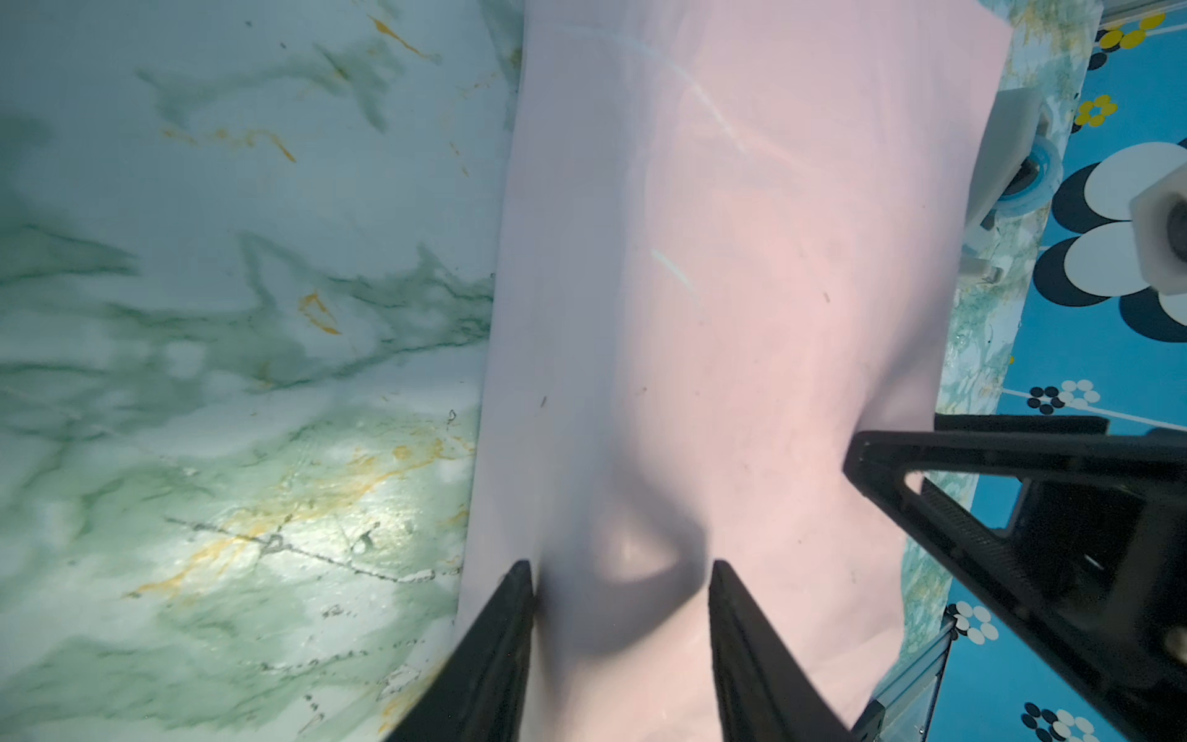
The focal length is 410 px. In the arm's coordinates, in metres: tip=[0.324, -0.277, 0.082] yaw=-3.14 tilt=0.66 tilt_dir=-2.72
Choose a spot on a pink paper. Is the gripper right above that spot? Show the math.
Pink paper: pixel (706, 290)
Going straight down, the gripper lands at: (616, 584)
Offset right in the picture: about 0.014 m
Offset up in the picture: about 0.063 m
Picture right, in the arm's axes = (cos(yaw), sin(yaw)) = (cos(-3.14), sin(-3.14)) = (-1.000, -0.002)
Picture up, in the arm's axes = (-sin(yaw), cos(yaw)) = (0.002, -1.000)
Move = offset right * picture right + offset up * picture up = 0.014 * (-1.000, -0.002) + 0.063 * (0.002, -1.000) = (-0.014, -0.063) m
Target = tip + move = (0.324, -0.277) + (-0.014, -0.063) = (0.310, -0.340) m
Distance to move = sqrt((-0.014)^2 + (-0.063)^2) = 0.065 m
Lined up (within 0.02 m)? 0.065 >= 0.02, so no
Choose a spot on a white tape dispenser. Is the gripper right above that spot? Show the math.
White tape dispenser: pixel (1004, 161)
Going straight down, the gripper lands at: (616, 584)
Offset right in the picture: about 0.303 m
Offset up in the picture: about 0.119 m
Picture right, in the arm's axes = (cos(yaw), sin(yaw)) = (cos(-3.14), sin(-3.14)) = (-1.000, -0.002)
Picture up, in the arm's axes = (-sin(yaw), cos(yaw)) = (0.002, -1.000)
Move = offset right * picture right + offset up * picture up = 0.303 * (-1.000, -0.002) + 0.119 * (0.002, -1.000) = (-0.303, -0.120) m
Target = tip + move = (0.324, -0.277) + (-0.303, -0.120) = (0.021, -0.397) m
Distance to move = sqrt((-0.303)^2 + (-0.120)^2) = 0.326 m
Lined up (within 0.02 m)? 0.326 >= 0.02, so no
